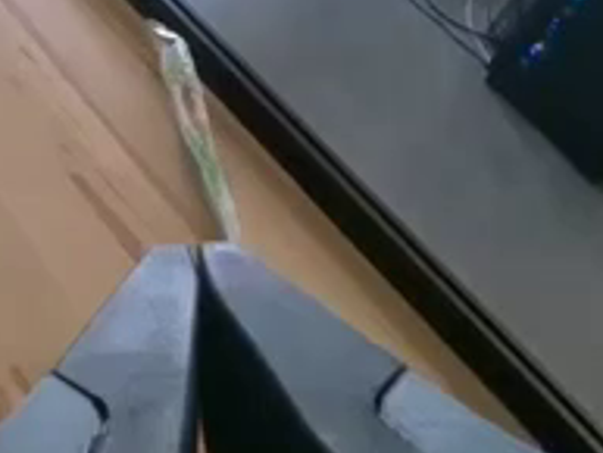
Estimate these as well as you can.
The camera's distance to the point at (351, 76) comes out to 2.7 meters.
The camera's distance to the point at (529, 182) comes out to 2.7 meters.
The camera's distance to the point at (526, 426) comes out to 0.5 meters.
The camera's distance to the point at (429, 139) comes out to 2.6 meters.
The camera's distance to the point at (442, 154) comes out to 2.6 meters.
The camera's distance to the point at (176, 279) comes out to 0.1 meters.
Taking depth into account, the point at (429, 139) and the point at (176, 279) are 2.6 meters apart.
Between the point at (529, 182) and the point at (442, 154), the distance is 0.3 meters.
